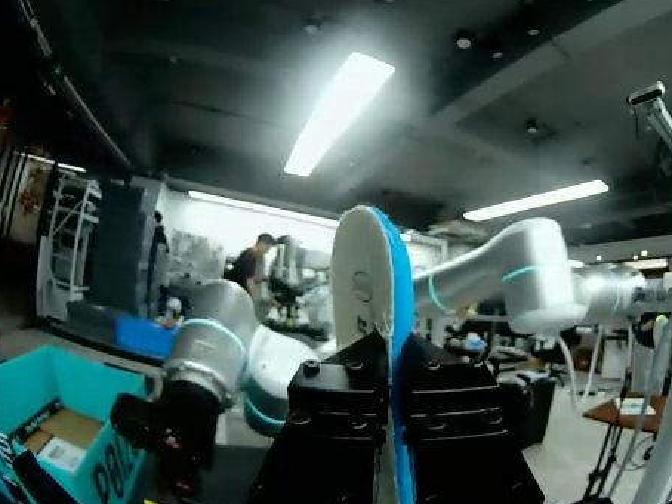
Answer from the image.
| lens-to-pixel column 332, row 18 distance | 2.1 meters |
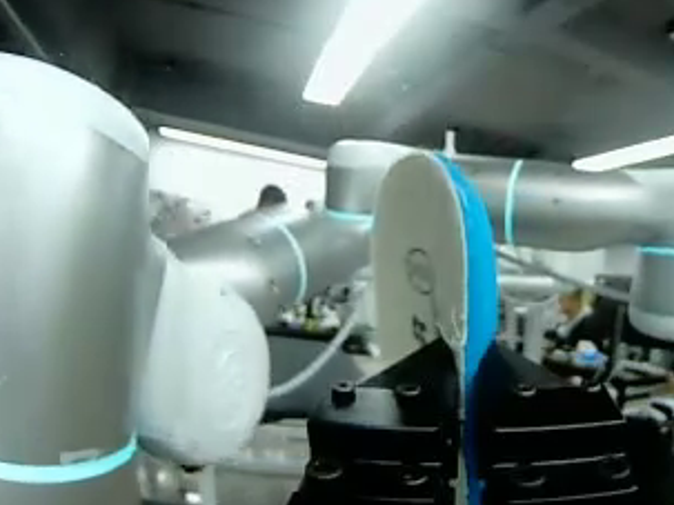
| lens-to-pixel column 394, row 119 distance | 5.1 meters |
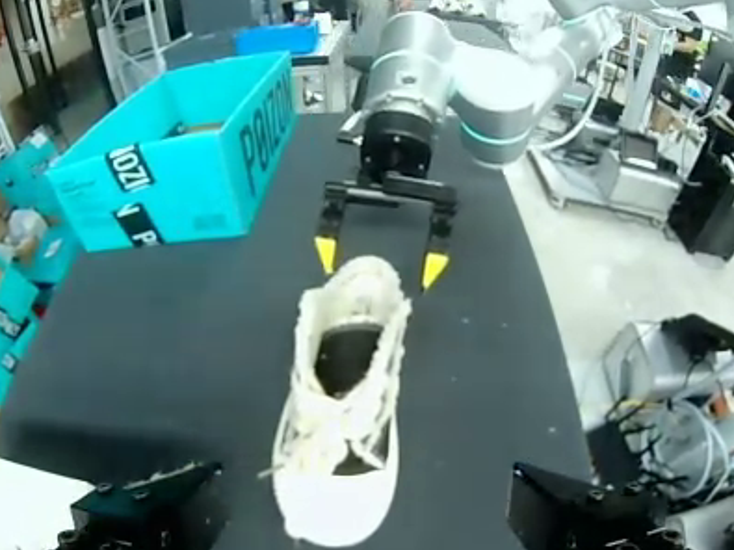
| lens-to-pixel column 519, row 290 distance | 0.4 meters |
